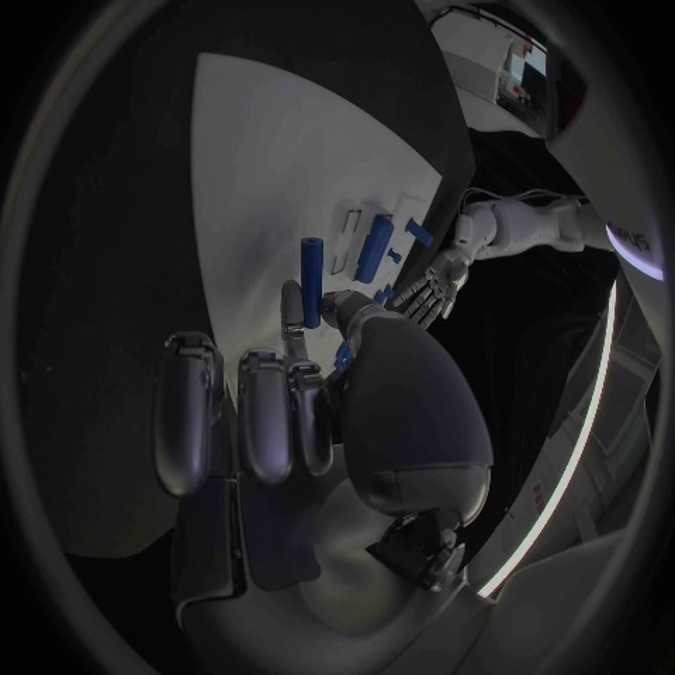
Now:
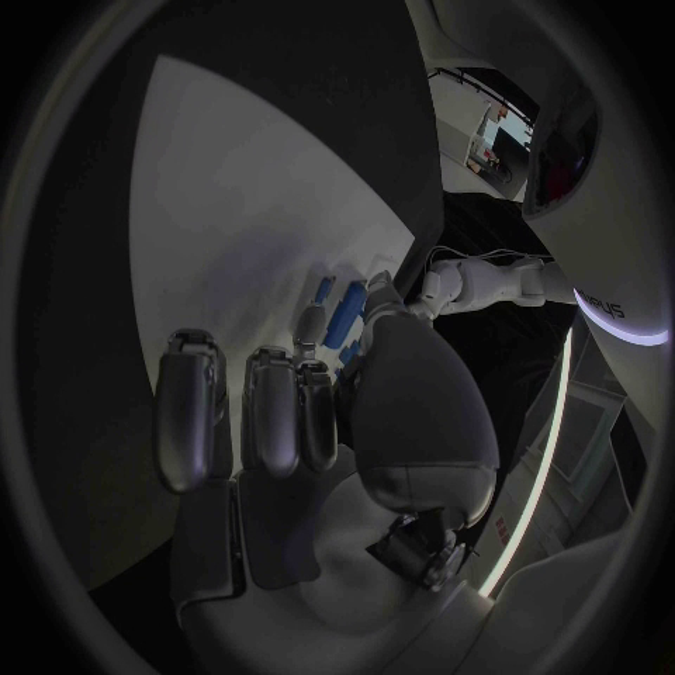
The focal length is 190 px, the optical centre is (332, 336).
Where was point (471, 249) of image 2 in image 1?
[506, 189]
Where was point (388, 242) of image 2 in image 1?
[414, 181]
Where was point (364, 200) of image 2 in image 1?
[382, 140]
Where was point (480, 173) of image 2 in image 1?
[511, 110]
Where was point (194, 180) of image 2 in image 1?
[235, 141]
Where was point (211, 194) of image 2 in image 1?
[249, 150]
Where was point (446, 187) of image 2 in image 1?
[475, 126]
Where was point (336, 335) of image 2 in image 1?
[367, 270]
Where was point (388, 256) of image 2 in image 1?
[415, 195]
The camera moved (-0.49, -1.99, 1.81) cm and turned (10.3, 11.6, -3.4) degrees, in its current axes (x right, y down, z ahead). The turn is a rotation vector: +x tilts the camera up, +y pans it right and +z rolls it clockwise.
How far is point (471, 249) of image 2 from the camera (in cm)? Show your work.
Match in image 1: (506, 189)
Lens distortion: too large to triangulate
Depth by eye ≈ 103.2 cm
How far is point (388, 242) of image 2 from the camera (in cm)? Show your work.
Match in image 1: (414, 181)
Lens distortion: too large to triangulate
Depth by eye ≈ 23.7 cm
